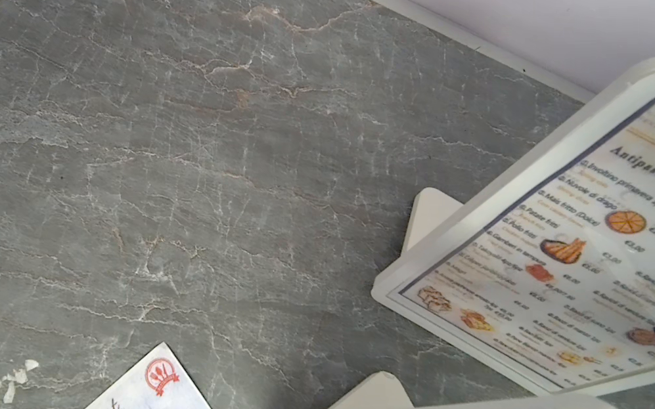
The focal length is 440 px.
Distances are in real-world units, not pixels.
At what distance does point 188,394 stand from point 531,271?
0.232 meters

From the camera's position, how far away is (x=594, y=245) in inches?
11.00

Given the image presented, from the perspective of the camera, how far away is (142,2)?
0.376 metres

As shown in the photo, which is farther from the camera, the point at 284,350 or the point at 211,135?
the point at 211,135

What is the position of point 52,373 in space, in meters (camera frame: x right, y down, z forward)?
(-0.187, 0.108, 0.265)

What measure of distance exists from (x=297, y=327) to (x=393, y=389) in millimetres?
83

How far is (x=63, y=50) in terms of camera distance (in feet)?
1.100

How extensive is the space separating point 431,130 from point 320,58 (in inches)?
4.67

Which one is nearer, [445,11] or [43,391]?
[43,391]

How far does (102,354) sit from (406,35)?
387 mm

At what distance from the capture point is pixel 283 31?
418 millimetres

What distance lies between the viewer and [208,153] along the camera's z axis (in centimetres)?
35.5

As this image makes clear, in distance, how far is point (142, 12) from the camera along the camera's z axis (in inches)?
14.67

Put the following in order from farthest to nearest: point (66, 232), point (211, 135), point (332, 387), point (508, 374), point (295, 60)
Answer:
point (295, 60)
point (508, 374)
point (211, 135)
point (332, 387)
point (66, 232)

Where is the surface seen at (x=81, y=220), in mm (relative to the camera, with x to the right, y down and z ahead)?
(-185, 11, 301)

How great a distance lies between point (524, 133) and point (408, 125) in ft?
0.386

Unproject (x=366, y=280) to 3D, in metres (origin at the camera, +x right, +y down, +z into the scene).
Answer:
(0.027, 0.058, 0.372)

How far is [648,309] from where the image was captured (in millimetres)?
301

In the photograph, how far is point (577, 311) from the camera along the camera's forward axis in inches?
12.50

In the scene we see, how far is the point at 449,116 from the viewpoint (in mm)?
453

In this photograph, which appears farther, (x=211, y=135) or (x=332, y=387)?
(x=211, y=135)

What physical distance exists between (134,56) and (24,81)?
9.2 cm

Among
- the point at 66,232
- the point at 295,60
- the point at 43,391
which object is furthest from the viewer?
the point at 295,60
